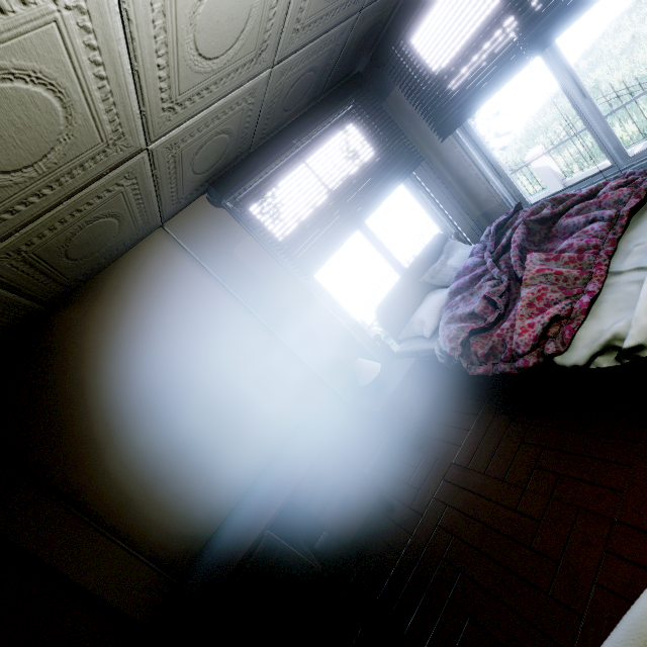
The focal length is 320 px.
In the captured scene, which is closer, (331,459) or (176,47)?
(176,47)

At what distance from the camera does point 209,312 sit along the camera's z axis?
8.96 ft

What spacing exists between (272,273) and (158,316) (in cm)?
102

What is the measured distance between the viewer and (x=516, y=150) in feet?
68.2

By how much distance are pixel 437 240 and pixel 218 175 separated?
2391 mm

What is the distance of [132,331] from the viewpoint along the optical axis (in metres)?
2.50

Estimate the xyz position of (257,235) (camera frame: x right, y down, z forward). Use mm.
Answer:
(-608, -812, 2969)

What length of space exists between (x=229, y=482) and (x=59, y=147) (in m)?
2.42

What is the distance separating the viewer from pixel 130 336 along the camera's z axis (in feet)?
8.18

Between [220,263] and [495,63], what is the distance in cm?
288

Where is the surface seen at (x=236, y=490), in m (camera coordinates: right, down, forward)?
(-0.71, 1.36, 2.63)

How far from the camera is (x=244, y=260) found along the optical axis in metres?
2.90

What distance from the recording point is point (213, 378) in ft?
8.79

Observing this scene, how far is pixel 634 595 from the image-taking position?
49.8 inches

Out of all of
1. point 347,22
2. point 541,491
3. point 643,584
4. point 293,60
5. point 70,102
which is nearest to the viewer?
point 70,102

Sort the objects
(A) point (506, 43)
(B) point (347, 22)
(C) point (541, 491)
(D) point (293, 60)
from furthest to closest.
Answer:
(A) point (506, 43)
(B) point (347, 22)
(D) point (293, 60)
(C) point (541, 491)

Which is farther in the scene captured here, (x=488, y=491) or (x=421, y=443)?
(x=421, y=443)

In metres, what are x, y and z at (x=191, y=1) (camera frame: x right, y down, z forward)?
(-0.51, -1.24, 1.25)

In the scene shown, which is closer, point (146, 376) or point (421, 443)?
point (146, 376)

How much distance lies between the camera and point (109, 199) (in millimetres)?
1827

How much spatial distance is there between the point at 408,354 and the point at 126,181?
2559 millimetres

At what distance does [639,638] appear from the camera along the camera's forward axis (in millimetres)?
693

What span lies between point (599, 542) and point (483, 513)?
581 millimetres
